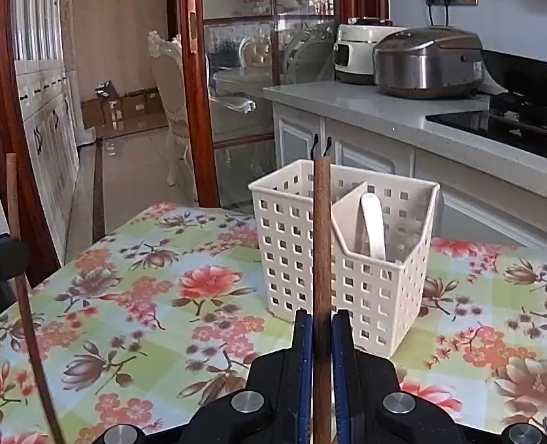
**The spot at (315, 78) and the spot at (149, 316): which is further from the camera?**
The spot at (315, 78)

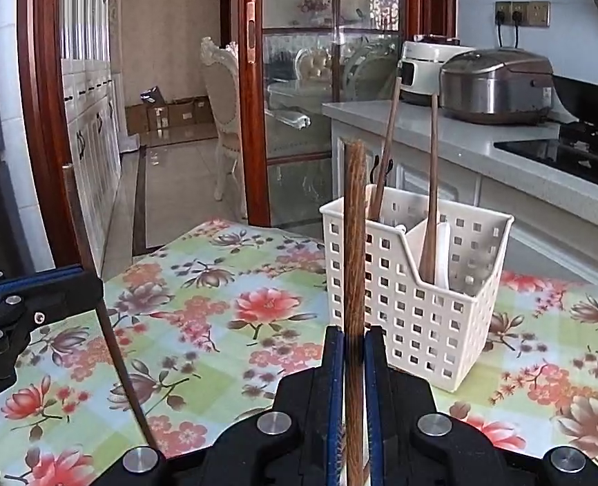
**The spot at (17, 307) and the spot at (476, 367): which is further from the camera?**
The spot at (476, 367)

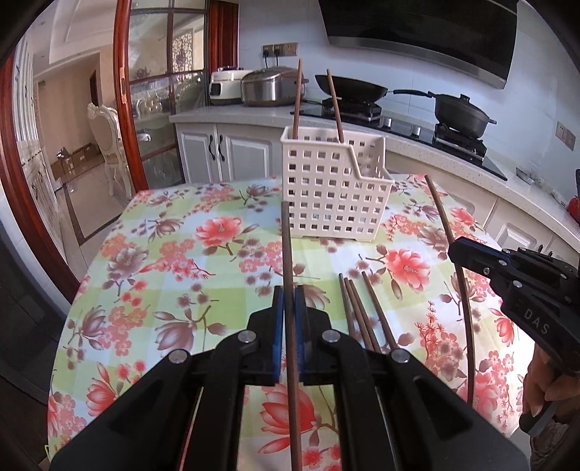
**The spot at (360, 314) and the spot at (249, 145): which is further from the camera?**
The spot at (249, 145)

